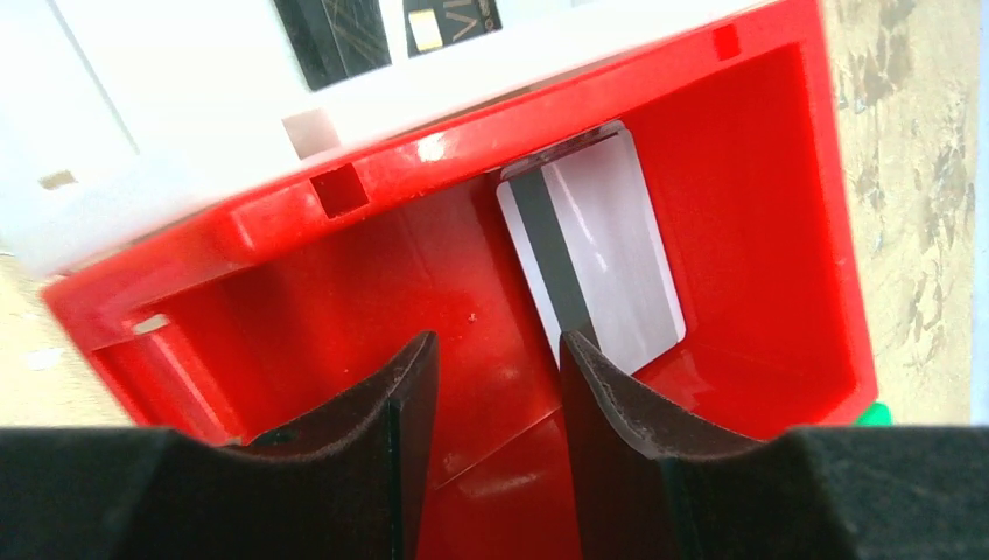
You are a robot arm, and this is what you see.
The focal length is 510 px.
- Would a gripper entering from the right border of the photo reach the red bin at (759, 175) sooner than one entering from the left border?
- yes
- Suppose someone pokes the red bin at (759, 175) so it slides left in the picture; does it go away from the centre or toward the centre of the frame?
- toward the centre
